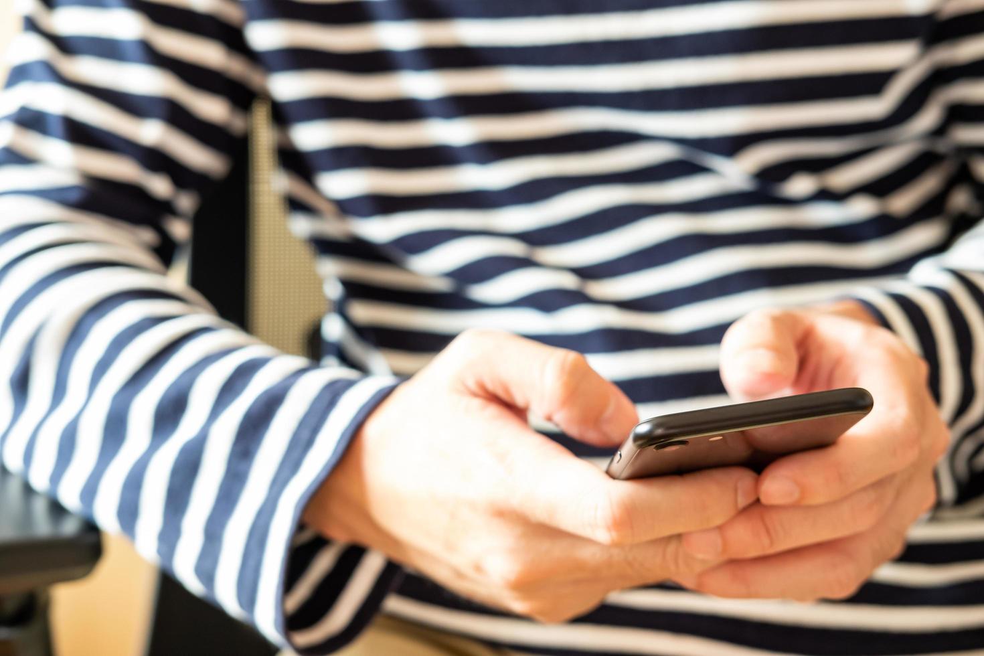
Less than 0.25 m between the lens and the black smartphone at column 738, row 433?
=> no
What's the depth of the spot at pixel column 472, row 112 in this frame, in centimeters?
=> Close to 63.2 cm.
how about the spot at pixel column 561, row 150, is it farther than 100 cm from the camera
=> no
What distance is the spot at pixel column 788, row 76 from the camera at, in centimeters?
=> It's about 61.1 cm away.
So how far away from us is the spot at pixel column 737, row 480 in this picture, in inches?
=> The depth is 18.7 in.
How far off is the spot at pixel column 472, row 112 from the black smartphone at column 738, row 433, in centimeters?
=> They're about 25.7 cm apart.
